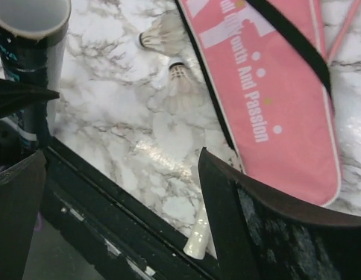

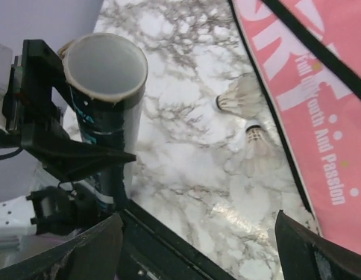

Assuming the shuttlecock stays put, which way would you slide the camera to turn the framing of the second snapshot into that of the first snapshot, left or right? Right
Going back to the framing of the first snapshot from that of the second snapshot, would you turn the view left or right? Right
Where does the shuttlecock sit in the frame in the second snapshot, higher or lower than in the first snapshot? Lower
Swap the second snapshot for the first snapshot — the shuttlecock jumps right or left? Left
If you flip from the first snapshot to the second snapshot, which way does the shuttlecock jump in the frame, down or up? Down
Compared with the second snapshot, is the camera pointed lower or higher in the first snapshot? Lower
